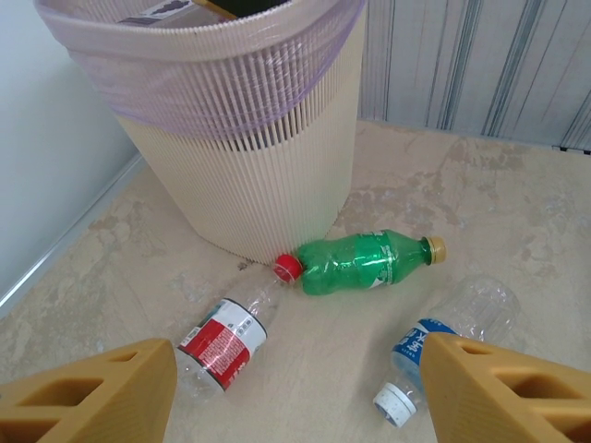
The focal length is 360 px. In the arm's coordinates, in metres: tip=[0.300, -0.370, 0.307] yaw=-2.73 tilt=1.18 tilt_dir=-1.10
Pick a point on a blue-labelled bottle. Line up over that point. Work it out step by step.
Blue-labelled bottle: at (413, 342)
Spot straight below the gripper: below the picture
Gap right in the picture ≈ 0.075 m
Gap up in the picture ≈ 0.091 m
Picture right, in the arm's axes = (cos(yaw), sin(yaw)) = (cos(-2.73), sin(-2.73)) = (-0.916, -0.400)
Picture up, in the arm's axes = (-sin(yaw), cos(yaw)) = (0.400, -0.916)
Move = gap right × picture right + gap up × picture up = 0.075 × (-0.916, -0.400) + 0.091 × (0.400, -0.916) = (-0.032, -0.113) m
Goal = tip + move = (0.300, -0.370) + (-0.032, -0.113) = (0.268, -0.483) m
Length of the move = √((-0.032)² + (-0.113)²) = 0.117 m
Lined up before the move (within 0.02 m)? 0.117 ≥ 0.02, so no
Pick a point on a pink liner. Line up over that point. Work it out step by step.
Pink liner: at (213, 77)
Spot straight below the gripper: below the picture
Gap right in the picture ≈ -0.059 m
Gap up in the picture ≈ 0.193 m
Picture right, in the arm's axes = (cos(yaw), sin(yaw)) = (cos(-2.73), sin(-2.73)) = (-0.916, -0.400)
Picture up, in the arm's axes = (-sin(yaw), cos(yaw)) = (0.400, -0.916)
Move = gap right × picture right + gap up × picture up = -0.059 × (-0.916, -0.400) + 0.193 × (0.400, -0.916) = (0.131, -0.153) m
Goal = tip + move = (0.300, -0.370) + (0.131, -0.153) = (0.431, -0.523) m
Length of the move = √(0.131² + (-0.153)²) = 0.201 m
Lined up before the move (within 0.02 m)? 0.201 ≥ 0.02, so no
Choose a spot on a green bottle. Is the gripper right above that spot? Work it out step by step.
Green bottle: at (360, 263)
Spot straight below the gripper: below the picture
Gap right in the picture ≈ 0.038 m
Gap up in the picture ≈ 0.180 m
Picture right, in the arm's axes = (cos(yaw), sin(yaw)) = (cos(-2.73), sin(-2.73)) = (-0.916, -0.400)
Picture up, in the arm's axes = (-sin(yaw), cos(yaw)) = (0.400, -0.916)
Move = gap right × picture right + gap up × picture up = 0.038 × (-0.916, -0.400) + 0.180 × (0.400, -0.916) = (0.037, -0.180) m
Goal = tip + move = (0.300, -0.370) + (0.037, -0.180) = (0.337, -0.550) m
Length of the move = √(0.037² + (-0.180)²) = 0.184 m
Lined up (within 0.02 m)? 0.184 ≥ 0.02, so no
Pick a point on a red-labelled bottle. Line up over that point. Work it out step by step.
Red-labelled bottle: at (226, 337)
Spot straight below the gripper: below the picture
Gap right in the picture ≈ -0.094 m
Gap up in the picture ≈ 0.101 m
Picture right, in the arm's axes = (cos(yaw), sin(yaw)) = (cos(-2.73), sin(-2.73)) = (-0.916, -0.400)
Picture up, in the arm's axes = (-sin(yaw), cos(yaw)) = (0.400, -0.916)
Move = gap right × picture right + gap up × picture up = -0.094 × (-0.916, -0.400) + 0.101 × (0.400, -0.916) = (0.127, -0.055) m
Goal = tip + move = (0.300, -0.370) + (0.127, -0.055) = (0.427, -0.425) m
Length of the move = √(0.127² + (-0.055)²) = 0.138 m
Lined up before the move (within 0.02 m)? 0.138 ≥ 0.02, so no
